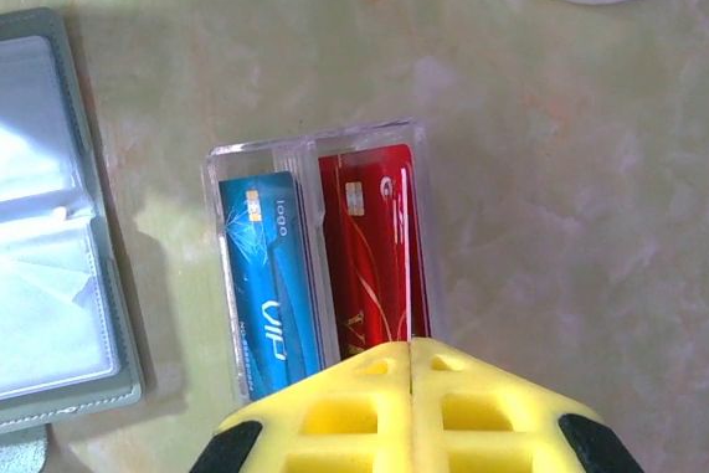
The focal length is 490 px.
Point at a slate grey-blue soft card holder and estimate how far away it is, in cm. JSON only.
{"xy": [67, 348], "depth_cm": 18.6}
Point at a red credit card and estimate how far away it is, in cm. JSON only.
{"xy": [370, 225], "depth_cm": 14.9}
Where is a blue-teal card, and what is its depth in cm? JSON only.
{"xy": [279, 343], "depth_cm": 16.4}
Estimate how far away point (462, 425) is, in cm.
7.2
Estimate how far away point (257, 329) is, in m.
0.174
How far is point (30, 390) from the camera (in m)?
0.186
